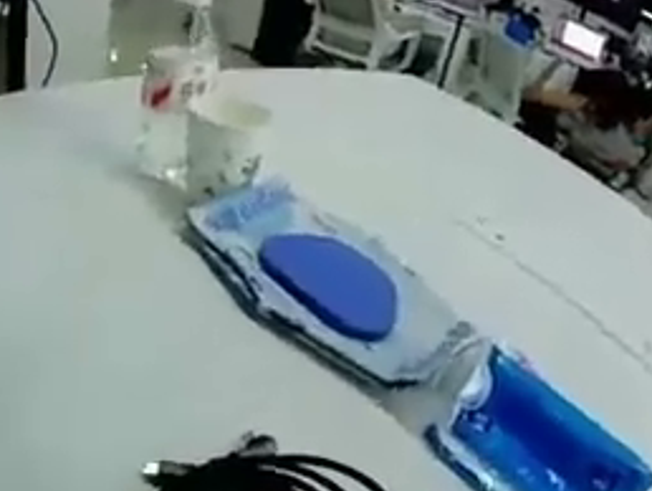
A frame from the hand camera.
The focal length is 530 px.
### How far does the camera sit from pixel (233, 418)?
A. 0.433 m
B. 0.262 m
B. 0.262 m

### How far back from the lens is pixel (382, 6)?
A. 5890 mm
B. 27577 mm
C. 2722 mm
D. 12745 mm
C. 2722 mm

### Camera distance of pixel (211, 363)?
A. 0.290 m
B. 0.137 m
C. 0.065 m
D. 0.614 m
A. 0.290 m

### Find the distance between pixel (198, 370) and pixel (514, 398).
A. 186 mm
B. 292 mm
A. 186 mm

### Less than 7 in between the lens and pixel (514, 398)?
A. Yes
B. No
B. No

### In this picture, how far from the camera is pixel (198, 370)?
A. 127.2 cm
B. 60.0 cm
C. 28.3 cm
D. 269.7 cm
C. 28.3 cm

